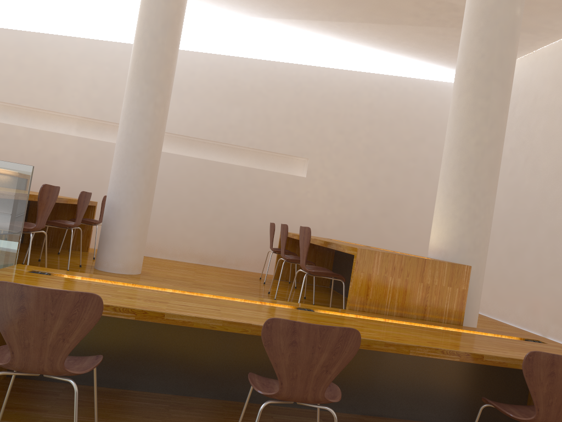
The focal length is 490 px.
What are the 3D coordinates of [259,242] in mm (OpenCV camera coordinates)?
(-285, 425, 6558)

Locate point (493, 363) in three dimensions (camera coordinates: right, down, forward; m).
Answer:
(0.99, 0.71, 2.27)

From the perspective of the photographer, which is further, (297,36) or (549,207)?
(297,36)

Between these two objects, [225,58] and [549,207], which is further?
[225,58]

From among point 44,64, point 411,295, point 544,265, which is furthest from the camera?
point 44,64

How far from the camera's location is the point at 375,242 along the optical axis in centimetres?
680

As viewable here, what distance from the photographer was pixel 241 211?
6.53m

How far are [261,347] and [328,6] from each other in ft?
13.7

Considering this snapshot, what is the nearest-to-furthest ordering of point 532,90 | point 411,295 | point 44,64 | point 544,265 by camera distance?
point 411,295, point 544,265, point 532,90, point 44,64

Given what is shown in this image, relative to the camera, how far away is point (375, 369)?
2933mm

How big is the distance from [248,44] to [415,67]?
2.42 meters

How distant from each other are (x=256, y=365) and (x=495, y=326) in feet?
10.8

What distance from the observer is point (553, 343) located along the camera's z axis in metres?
2.95

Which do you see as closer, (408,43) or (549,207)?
(549,207)

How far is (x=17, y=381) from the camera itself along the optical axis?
8.50 ft

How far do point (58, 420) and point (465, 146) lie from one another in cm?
310

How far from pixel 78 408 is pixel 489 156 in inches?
122

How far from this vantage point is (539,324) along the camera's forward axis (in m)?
4.93

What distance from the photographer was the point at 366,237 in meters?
6.78

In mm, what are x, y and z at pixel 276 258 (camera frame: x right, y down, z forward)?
(-58, 595, 6100)

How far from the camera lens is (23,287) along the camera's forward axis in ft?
5.53

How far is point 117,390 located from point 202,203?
3926 millimetres

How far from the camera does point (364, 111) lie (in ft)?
22.3
